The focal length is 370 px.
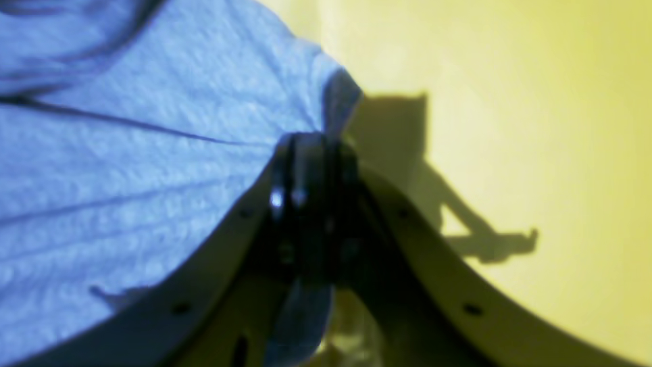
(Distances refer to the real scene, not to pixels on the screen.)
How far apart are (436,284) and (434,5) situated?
0.156 metres

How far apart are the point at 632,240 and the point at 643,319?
0.043 m

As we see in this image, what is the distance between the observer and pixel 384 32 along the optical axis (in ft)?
0.581

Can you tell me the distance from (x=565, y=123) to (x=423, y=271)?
0.160 metres

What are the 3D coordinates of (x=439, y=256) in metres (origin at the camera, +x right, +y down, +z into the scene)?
(0.022, 0.014, 0.073)

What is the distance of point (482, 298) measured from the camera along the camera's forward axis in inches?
2.48

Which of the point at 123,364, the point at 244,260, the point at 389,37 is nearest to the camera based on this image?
the point at 123,364

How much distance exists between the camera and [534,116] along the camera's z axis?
182mm

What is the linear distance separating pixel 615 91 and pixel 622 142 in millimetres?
26

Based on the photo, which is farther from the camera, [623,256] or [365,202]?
[623,256]

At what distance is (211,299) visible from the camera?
61 millimetres

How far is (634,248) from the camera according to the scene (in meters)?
0.192

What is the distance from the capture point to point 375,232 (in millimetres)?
85

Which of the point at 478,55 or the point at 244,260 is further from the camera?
the point at 478,55

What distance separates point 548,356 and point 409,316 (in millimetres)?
25

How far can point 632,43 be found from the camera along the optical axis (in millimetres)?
183

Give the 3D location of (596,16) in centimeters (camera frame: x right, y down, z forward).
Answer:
(13.2, -8.2, 18.1)

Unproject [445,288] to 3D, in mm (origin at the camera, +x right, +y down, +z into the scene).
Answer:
(21, 18, 64)

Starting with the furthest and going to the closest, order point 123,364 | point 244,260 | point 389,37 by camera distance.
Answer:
1. point 389,37
2. point 244,260
3. point 123,364

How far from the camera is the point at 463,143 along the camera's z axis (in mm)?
180

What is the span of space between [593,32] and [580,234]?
100mm

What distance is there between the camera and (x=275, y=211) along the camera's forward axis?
0.298ft

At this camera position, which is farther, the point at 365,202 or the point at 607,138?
the point at 607,138
